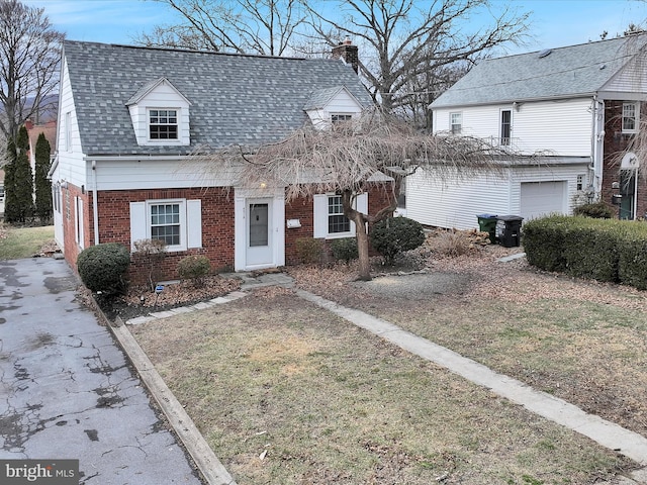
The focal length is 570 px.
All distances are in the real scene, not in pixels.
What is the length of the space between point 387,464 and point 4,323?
970 centimetres

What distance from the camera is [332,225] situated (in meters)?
17.3

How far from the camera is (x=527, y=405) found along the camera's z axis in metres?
7.31

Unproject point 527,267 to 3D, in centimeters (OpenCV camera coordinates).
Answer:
(602, 73, 1692)

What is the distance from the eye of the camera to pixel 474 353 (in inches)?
367

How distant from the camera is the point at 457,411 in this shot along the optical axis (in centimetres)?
714

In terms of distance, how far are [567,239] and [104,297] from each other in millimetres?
12046

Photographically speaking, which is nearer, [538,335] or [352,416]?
[352,416]

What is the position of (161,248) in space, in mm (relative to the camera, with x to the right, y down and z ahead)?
(-3999, 137, 14125)

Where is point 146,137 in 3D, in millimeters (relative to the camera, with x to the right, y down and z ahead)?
(-4472, -2637, 14445)

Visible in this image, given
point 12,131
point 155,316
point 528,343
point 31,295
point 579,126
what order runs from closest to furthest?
1. point 528,343
2. point 155,316
3. point 31,295
4. point 579,126
5. point 12,131

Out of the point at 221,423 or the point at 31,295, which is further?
the point at 31,295

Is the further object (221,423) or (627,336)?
(627,336)

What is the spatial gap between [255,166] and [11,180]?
22.6m

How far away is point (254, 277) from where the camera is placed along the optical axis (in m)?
15.4

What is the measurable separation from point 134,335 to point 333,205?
7.99 m

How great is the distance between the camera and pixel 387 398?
7.56 m

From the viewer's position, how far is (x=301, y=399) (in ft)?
25.0

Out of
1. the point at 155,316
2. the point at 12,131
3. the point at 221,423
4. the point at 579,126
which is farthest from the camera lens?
the point at 12,131

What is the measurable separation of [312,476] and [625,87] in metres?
23.0

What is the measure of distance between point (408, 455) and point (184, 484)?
236 centimetres

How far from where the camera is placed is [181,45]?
3450 centimetres

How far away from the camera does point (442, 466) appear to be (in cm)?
589
